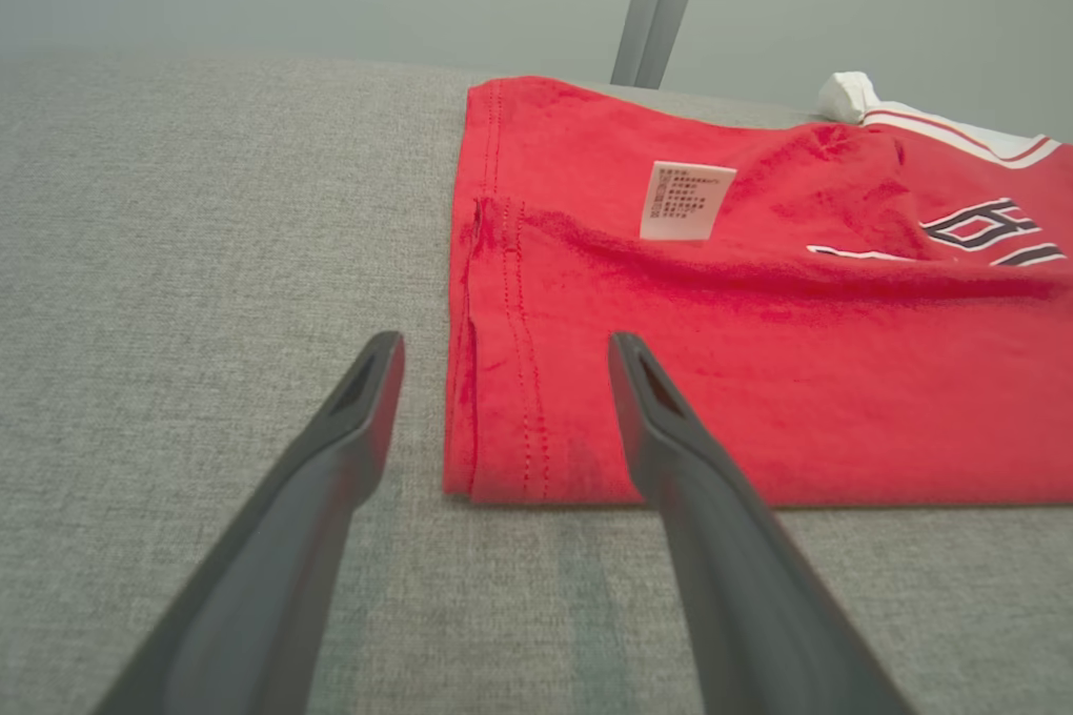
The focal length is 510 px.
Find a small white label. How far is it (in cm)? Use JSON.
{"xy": [687, 201], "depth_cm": 17.6}
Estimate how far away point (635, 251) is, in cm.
17.6
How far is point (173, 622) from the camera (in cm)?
5.5
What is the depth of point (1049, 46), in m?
0.618
